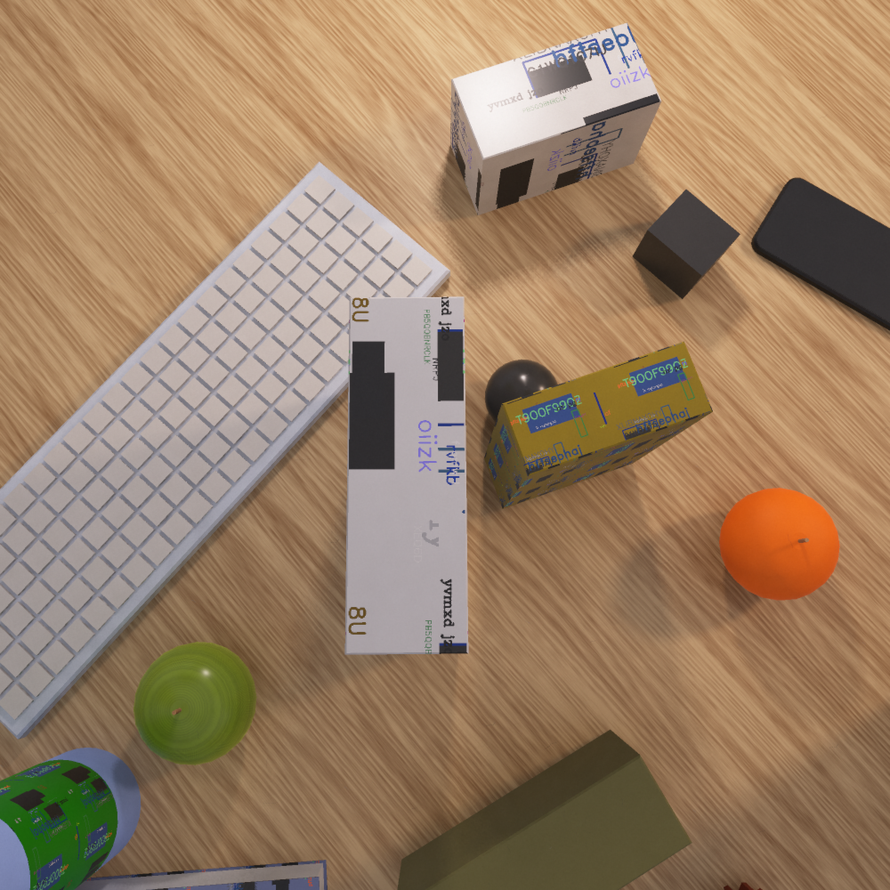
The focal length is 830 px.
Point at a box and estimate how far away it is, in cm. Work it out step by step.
Pixel: (406, 477)
Edges: (406, 297), (406, 653)
Size in the image = 653 - 297 = 356 px
Actual size ≈ 17.1 cm
Distance = focal length · actual size / size in the image = 830 · 17.1 / 356 = 39.9 cm
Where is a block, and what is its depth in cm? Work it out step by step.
Pixel: (684, 244)
Edges: (656, 276), (711, 211)
Size in the image = √((711 - 656)² + (276 - 211)²) = 85 px
Actual size ≈ 5.8 cm
Distance = focal length · actual size / size in the image = 830 · 5.8 / 85 = 56.6 cm
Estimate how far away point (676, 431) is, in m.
0.454
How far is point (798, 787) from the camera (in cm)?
55.4
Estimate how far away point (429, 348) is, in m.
0.404
